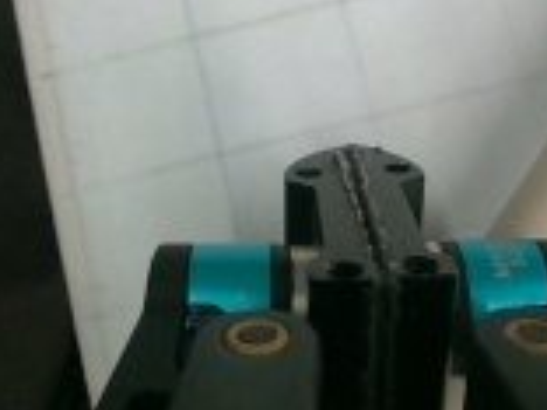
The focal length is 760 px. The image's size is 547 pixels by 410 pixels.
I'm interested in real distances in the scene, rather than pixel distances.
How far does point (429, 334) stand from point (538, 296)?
0.01m

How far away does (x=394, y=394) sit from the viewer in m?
0.07

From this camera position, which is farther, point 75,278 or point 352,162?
point 75,278

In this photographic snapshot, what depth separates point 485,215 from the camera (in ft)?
0.37

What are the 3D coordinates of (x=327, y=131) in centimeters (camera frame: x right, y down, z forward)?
(0.8, -1.1, 11.7)

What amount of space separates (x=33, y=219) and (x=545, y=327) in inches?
5.11

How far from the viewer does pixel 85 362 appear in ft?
0.38

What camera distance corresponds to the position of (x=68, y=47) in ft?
0.40

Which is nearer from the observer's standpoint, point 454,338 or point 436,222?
point 454,338

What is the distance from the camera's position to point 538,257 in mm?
77

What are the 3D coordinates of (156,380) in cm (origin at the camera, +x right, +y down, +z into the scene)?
(-1.1, 1.6, 7.1)

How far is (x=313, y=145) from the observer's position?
11.7 centimetres

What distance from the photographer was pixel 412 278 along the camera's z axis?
7.2 centimetres

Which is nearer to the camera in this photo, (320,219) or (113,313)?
(320,219)

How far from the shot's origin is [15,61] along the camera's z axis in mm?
171

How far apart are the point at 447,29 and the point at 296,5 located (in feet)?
0.08

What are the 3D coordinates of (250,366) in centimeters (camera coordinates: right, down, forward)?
(-0.2, 1.3, 6.3)

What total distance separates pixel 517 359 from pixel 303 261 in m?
0.03

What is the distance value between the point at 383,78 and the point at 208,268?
51 millimetres

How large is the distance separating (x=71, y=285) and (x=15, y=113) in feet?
0.22

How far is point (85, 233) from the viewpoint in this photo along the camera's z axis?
11.8 centimetres
